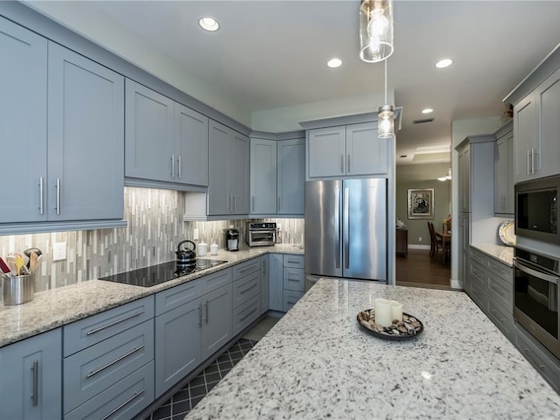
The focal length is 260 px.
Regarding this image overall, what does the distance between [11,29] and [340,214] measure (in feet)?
9.10

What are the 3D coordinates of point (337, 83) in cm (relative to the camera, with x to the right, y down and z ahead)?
(70, -153, 317)

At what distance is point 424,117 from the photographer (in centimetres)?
446

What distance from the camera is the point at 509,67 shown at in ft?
9.06

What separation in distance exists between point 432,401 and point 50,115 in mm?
2237

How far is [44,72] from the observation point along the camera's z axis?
1560mm

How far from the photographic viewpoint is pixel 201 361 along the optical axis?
2391 millimetres

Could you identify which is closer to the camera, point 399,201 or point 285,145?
point 285,145

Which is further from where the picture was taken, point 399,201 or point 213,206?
point 399,201

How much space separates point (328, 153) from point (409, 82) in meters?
1.30

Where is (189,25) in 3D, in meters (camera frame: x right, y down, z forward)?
(-0.74, -1.52, 2.20)

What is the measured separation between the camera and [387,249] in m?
2.83

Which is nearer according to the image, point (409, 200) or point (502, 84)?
point (502, 84)

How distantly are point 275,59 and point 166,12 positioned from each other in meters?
1.03

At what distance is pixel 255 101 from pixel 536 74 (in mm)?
2968

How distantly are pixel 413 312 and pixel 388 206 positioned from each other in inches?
65.6

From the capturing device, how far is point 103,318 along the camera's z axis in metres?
1.61

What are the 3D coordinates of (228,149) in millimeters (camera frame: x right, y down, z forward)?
(-625, -742, 3262)

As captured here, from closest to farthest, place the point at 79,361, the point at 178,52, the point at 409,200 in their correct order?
the point at 79,361, the point at 178,52, the point at 409,200

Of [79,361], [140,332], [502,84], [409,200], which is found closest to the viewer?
[79,361]

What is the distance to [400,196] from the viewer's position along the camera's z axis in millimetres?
9473

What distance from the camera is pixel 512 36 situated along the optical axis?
88.6 inches

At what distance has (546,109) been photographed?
5.95 feet
